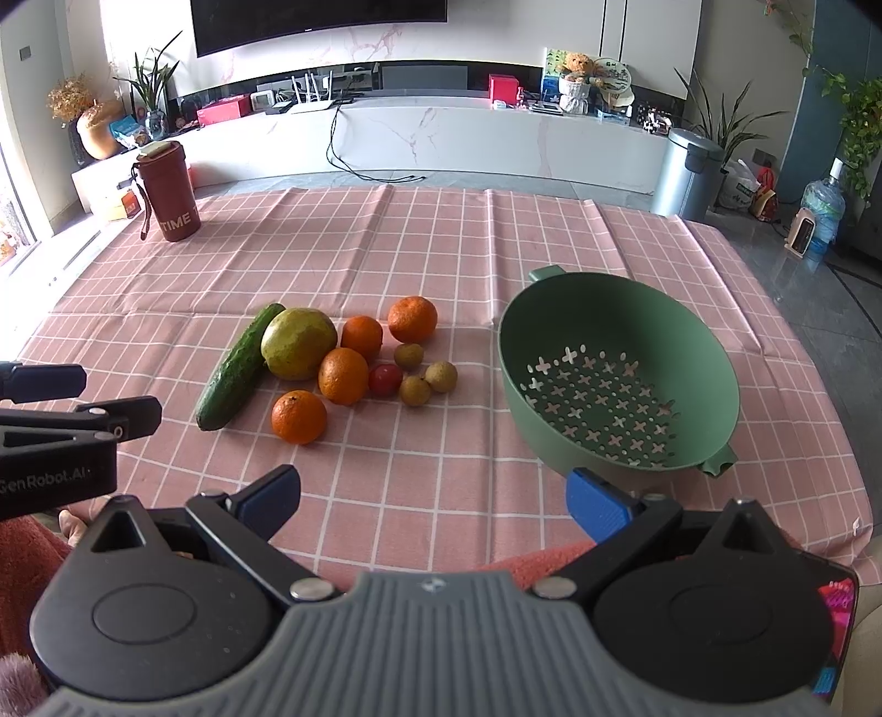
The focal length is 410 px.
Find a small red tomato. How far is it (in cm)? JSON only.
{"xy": [384, 379], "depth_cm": 33.5}
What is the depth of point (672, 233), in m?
0.56
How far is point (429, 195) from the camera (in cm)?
60.4
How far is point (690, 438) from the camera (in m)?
0.28
